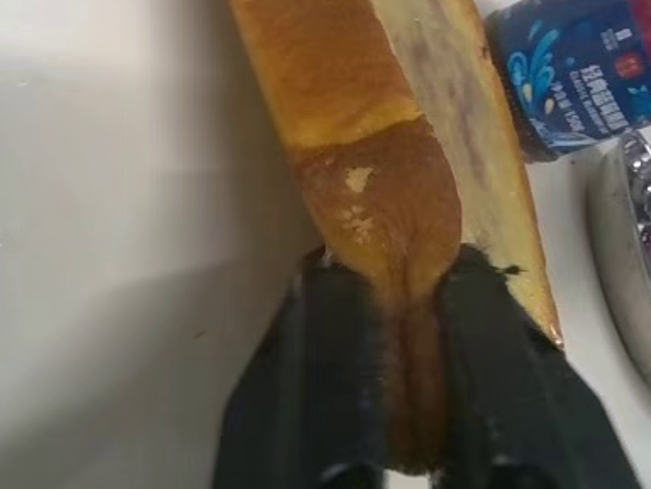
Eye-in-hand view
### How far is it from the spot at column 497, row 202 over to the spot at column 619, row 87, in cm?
10.3 centimeters

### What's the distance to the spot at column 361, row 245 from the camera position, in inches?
3.3 inches

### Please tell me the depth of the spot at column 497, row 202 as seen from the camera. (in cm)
13.9 centimeters

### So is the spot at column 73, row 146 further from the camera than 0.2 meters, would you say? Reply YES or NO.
NO

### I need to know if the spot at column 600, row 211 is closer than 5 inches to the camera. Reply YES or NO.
NO

